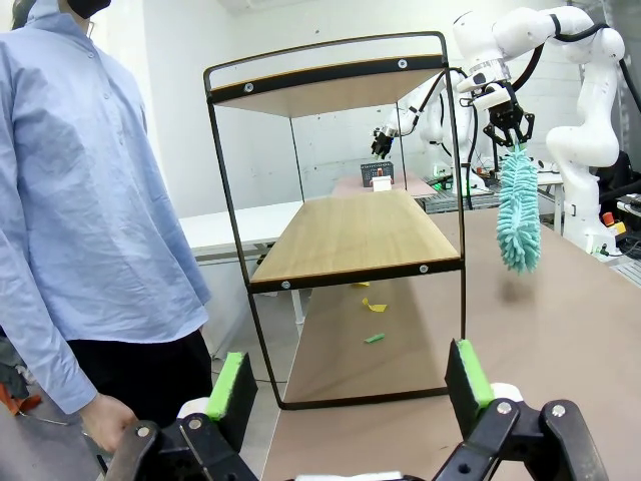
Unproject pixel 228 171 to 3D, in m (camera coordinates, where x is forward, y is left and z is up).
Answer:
(2.855, 0.749, 0.605)

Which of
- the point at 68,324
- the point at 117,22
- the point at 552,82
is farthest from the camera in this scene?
the point at 552,82

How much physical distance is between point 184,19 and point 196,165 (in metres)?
1.118

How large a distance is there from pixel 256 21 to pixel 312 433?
3789 millimetres

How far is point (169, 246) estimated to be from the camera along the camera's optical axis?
2.101 ft

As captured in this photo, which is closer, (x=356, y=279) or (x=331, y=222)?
(x=356, y=279)

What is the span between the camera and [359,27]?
3.170 meters

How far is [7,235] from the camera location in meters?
0.319

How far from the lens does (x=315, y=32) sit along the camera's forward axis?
10.494 ft

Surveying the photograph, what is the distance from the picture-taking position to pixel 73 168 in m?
0.405

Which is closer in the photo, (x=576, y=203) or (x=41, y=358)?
(x=41, y=358)

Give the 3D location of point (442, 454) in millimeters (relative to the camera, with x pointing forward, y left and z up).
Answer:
(283, -112, -192)

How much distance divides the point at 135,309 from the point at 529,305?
0.605 m

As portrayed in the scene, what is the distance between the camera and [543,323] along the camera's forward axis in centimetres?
44.7

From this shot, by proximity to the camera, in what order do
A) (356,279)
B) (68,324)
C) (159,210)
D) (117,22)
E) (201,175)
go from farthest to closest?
1. (201,175)
2. (117,22)
3. (159,210)
4. (68,324)
5. (356,279)

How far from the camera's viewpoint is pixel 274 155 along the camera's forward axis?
11.674ft

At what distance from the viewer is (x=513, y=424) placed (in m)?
0.080

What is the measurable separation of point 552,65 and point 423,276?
156.71 inches

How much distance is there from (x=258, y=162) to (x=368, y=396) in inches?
134.55

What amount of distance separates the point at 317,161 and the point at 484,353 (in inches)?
130.67

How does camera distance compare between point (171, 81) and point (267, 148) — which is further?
point (267, 148)

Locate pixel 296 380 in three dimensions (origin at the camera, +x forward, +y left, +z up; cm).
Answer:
(43.0, 3.0, -16.7)

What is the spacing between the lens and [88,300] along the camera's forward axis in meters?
0.436
